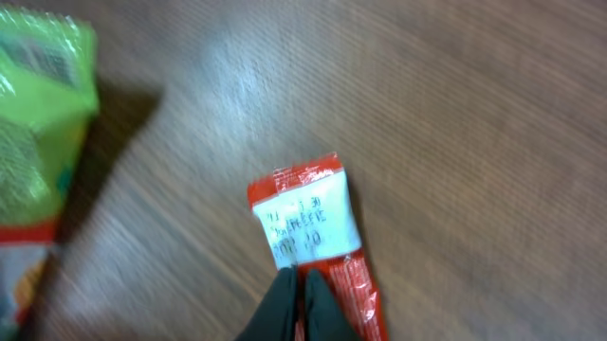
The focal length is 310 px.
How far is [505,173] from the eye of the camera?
0.329ft

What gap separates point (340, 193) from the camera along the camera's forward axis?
10.0cm

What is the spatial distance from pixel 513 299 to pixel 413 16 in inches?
3.99

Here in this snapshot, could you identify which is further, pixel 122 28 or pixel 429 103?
pixel 122 28

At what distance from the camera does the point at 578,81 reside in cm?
10.0

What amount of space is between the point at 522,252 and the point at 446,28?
0.080 meters

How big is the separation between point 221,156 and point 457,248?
0.290ft

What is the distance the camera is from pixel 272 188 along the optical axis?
0.108 metres

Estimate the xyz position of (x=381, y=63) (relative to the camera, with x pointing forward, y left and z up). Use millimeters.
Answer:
(111, -29, 38)

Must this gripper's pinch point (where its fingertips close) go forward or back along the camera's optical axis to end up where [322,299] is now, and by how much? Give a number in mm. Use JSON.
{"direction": "back", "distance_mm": 24}

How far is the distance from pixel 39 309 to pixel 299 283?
107 mm

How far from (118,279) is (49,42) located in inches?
3.45

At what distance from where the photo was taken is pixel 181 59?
0.408ft

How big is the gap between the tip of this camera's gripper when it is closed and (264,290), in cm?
2.0

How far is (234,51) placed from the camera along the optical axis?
0.397ft

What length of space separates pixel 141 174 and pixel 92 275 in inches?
1.72

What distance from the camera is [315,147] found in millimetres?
111

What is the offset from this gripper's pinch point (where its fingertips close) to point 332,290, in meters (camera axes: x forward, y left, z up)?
(0.004, -0.010, -0.004)

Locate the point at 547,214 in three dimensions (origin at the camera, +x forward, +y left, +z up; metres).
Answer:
(0.097, -0.079, -0.014)

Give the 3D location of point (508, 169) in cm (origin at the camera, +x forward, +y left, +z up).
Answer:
(10.0, -6.8, 0.0)

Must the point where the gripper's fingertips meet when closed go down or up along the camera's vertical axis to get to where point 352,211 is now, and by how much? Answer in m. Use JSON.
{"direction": "up", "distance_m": 0.021}

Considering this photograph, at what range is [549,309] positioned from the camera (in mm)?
94

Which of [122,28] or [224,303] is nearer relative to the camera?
[224,303]

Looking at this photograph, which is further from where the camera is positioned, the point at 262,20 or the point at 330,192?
the point at 262,20

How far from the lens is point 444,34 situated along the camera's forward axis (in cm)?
10.9
